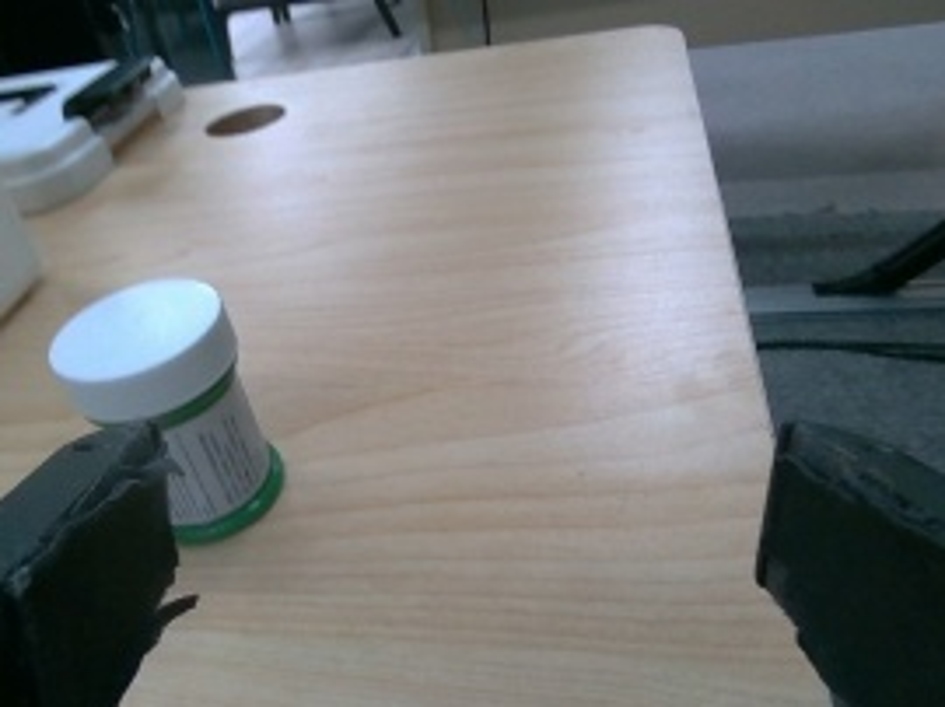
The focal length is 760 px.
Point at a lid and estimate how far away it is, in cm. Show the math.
Pixel: (145, 344)
Edge pixels: (65, 383), (224, 319)
Apparent span = sqrt((224 - 65)^2 + (383 - 319)^2) = 171 px
Actual span: about 3.6 cm
Depth = focal length * actual span / apparent span = 760 * 3.6 / 171 = 16.0 cm
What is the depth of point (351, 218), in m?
0.325
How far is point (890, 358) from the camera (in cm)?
108.7
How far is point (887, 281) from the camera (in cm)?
118.4
